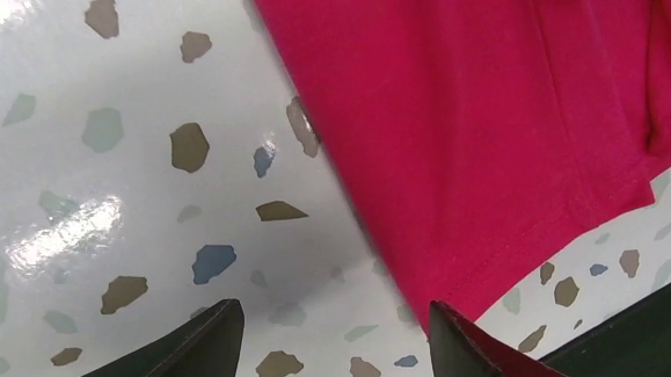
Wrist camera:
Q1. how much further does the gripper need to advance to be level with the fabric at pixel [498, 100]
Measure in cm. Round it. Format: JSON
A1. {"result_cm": 7}

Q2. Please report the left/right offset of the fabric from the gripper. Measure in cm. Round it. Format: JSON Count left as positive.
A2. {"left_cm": -6}

